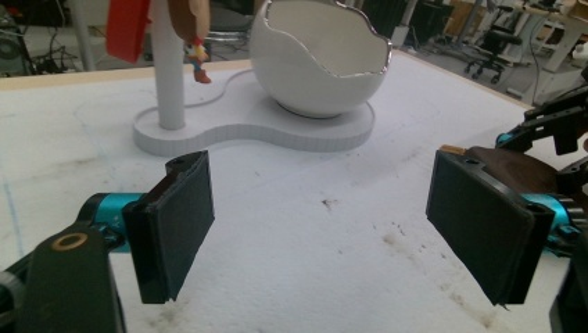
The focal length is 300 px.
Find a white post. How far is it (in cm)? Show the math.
Location: (168, 53)
Edge pixels: (154, 66), (182, 63)
Size in the image = √((182 − 154)² + (66 − 63)²) = 28 px
True size ≈ 1.9 cm
Depth = focal length × true size ÷ size in the image = 300 × 1.9 ÷ 28 = 20.4 cm
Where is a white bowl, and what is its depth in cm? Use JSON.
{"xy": [329, 85], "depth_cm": 25.5}
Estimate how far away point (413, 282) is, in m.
0.184
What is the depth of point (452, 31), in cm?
380.9
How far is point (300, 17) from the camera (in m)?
0.311
